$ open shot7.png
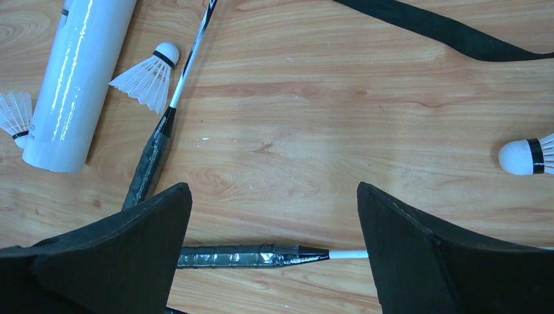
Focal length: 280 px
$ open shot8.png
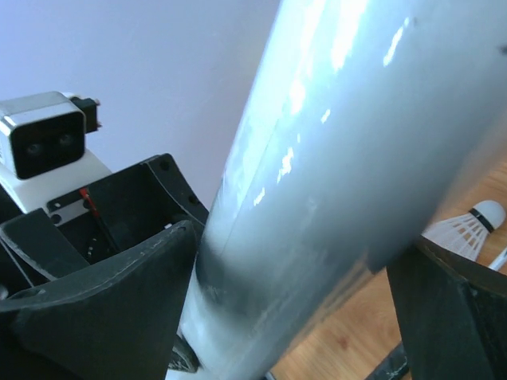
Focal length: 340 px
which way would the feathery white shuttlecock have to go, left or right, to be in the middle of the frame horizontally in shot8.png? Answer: left
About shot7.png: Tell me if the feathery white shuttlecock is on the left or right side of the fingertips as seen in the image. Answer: left
